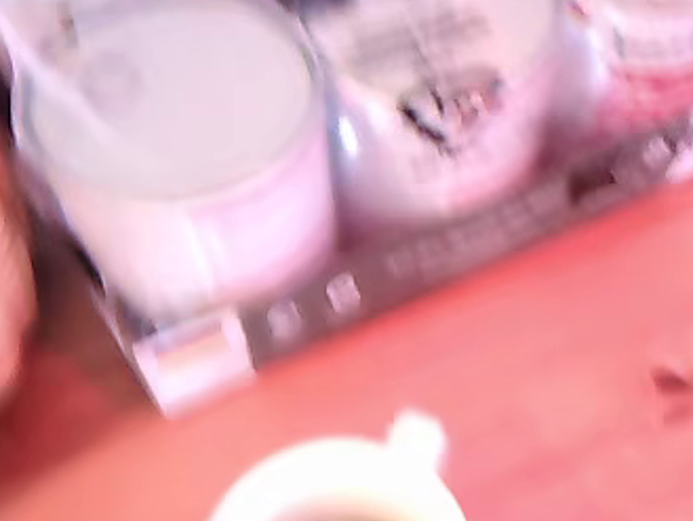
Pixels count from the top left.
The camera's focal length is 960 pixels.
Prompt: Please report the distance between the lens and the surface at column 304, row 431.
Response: Approx. 39.6cm.

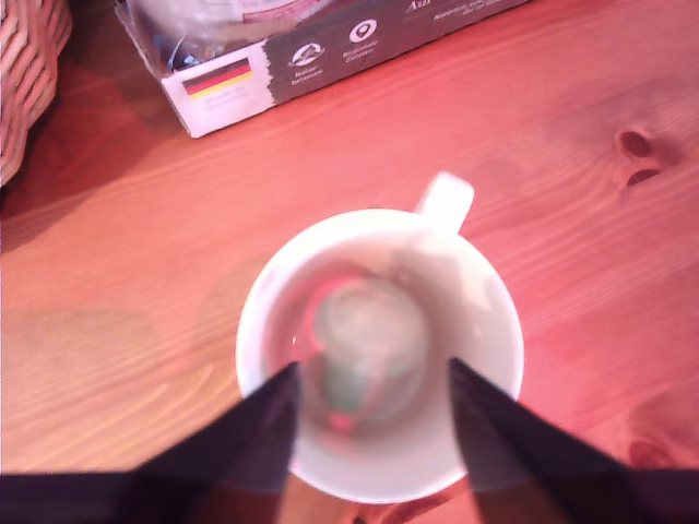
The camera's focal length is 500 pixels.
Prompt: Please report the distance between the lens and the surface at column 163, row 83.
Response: Approx. 18.2cm.

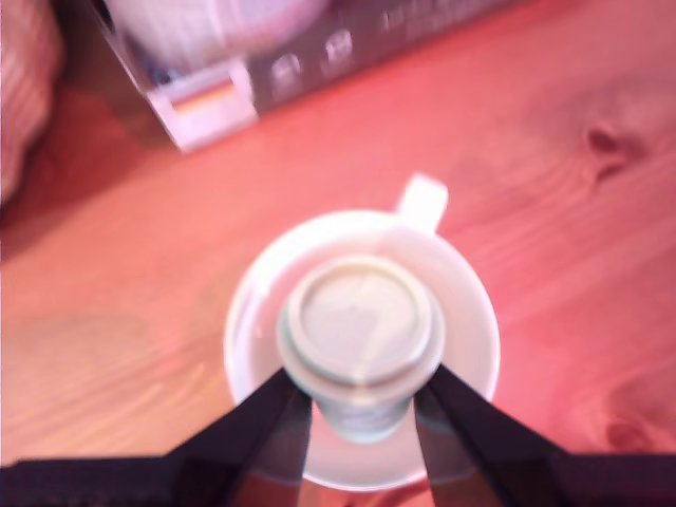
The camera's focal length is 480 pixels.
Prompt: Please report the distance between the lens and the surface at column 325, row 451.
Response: Approx. 14.2cm.

